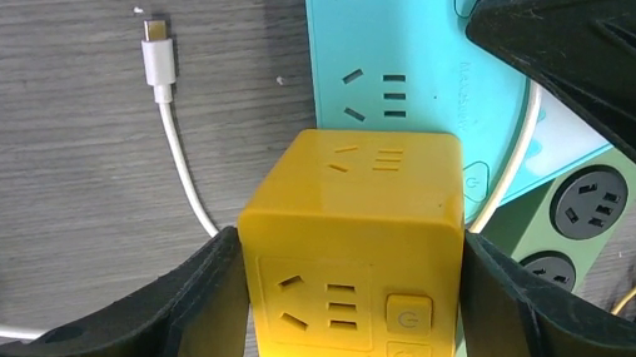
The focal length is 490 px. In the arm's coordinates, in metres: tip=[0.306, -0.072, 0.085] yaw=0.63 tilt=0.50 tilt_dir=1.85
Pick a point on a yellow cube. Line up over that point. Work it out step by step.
Yellow cube: at (349, 228)
Where the gripper would land: (355, 238)
Error right in the image ~ -0.006 m
Error up in the image ~ 0.016 m
Image right, in the arm's axes = (cos(yaw), sin(yaw)) = (cos(0.63), sin(0.63)) = (0.808, 0.589)
Image up, in the arm's axes = (-sin(yaw), cos(yaw)) = (-0.589, 0.808)
Move = error right * image right + error up * image up = -0.006 * (0.808, 0.589) + 0.016 * (-0.589, 0.808) = (-0.014, 0.009) m
New position = tip + move = (0.306, -0.072) + (-0.014, 0.009) = (0.292, -0.063) m
Distance to move = sqrt((-0.014)**2 + 0.009**2) = 0.017 m
Already lined up (within 0.02 m)? 0.017 < 0.02, so yes
